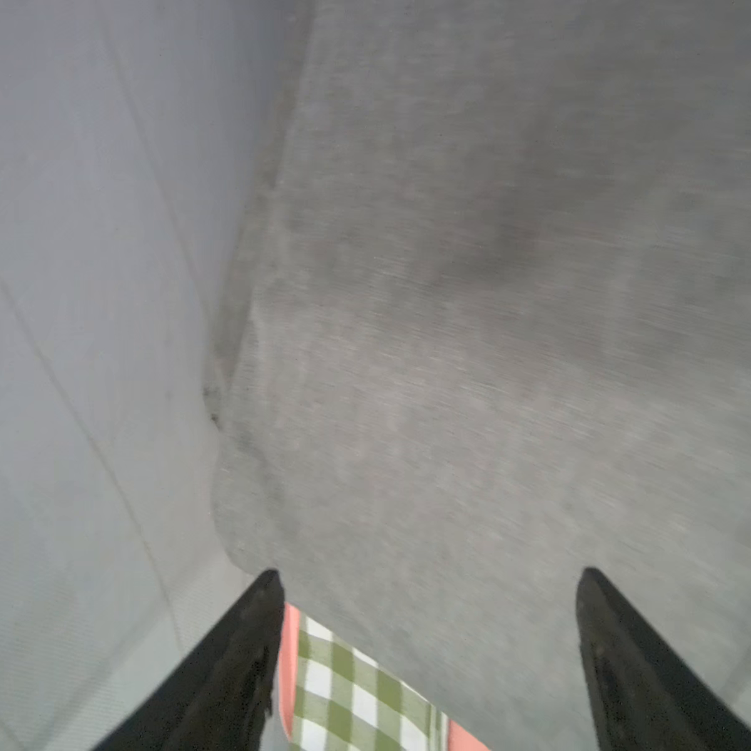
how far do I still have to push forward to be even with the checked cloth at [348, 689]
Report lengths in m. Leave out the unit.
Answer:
0.138
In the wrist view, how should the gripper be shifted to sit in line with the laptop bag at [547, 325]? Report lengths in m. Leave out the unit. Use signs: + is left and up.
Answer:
[-0.039, 0.037]
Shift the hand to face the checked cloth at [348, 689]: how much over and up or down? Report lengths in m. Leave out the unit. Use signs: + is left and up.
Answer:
[0.068, -0.301]
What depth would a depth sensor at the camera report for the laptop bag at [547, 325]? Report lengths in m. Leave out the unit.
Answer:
0.138
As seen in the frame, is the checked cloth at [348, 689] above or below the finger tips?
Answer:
below
